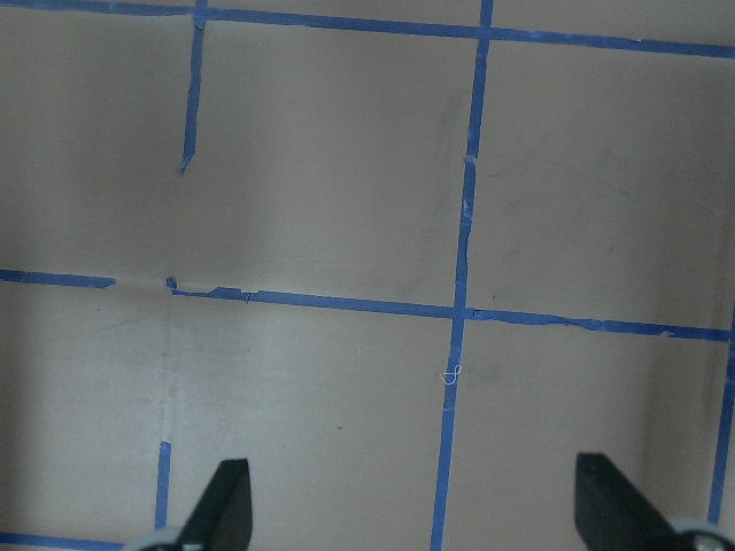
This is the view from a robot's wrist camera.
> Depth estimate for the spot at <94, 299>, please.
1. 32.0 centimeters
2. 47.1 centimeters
2
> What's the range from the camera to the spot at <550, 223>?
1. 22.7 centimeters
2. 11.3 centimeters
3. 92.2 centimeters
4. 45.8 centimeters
4
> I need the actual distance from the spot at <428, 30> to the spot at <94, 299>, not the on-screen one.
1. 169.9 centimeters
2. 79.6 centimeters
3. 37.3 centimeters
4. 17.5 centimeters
3
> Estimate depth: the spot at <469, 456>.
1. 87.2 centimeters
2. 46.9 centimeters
2
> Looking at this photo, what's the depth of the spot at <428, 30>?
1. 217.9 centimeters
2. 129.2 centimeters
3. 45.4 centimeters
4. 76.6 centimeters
3
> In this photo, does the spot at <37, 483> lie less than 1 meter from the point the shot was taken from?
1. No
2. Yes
2
